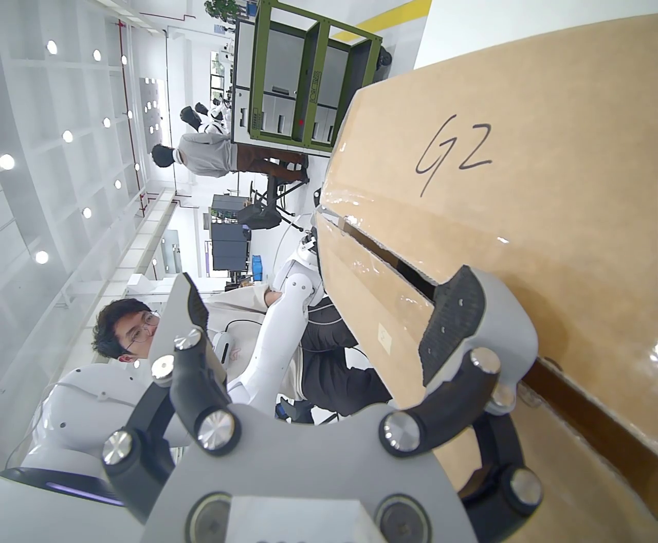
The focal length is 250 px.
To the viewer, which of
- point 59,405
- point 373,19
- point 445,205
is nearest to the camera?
point 445,205

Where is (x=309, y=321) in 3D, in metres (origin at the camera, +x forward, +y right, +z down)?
(0.978, -0.033, 0.227)

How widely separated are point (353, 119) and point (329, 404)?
3.070 feet

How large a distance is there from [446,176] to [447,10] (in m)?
0.35

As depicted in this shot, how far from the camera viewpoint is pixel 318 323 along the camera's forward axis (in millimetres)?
954

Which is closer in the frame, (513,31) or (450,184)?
(450,184)

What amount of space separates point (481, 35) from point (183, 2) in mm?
7000

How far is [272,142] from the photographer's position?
61.68 inches

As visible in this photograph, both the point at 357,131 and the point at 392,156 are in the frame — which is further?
the point at 357,131

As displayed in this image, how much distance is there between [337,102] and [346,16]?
88.7 centimetres

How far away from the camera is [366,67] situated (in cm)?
135.2

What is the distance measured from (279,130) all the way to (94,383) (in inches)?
73.85

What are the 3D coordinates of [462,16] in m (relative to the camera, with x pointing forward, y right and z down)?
(0.277, 0.186, -0.316)

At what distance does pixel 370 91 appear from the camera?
0.21 meters

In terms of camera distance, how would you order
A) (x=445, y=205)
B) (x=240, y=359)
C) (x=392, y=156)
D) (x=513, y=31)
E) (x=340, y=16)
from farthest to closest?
1. (x=340, y=16)
2. (x=240, y=359)
3. (x=513, y=31)
4. (x=392, y=156)
5. (x=445, y=205)

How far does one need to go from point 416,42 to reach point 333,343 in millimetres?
1526

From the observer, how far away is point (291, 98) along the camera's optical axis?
5.517 feet

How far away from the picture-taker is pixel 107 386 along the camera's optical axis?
329 millimetres

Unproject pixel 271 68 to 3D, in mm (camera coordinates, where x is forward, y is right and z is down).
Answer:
(1551, -296, -1285)

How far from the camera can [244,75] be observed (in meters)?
1.55

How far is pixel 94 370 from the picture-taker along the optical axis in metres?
0.33

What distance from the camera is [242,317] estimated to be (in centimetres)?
100.2

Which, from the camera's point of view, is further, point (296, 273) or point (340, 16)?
point (340, 16)
